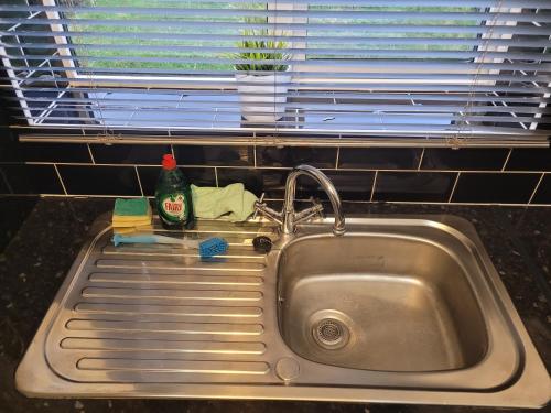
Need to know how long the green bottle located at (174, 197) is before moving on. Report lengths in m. around 0.17 m
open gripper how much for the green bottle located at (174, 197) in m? roughly 0.08 m
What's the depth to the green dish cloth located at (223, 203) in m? The green dish cloth located at (223, 203) sits about 1.54 m away.
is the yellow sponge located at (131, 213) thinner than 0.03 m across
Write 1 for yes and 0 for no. 0
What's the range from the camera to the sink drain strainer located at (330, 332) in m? Approximately 1.52 m.
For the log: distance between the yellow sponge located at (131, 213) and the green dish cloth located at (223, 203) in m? Somewhere around 0.21 m.
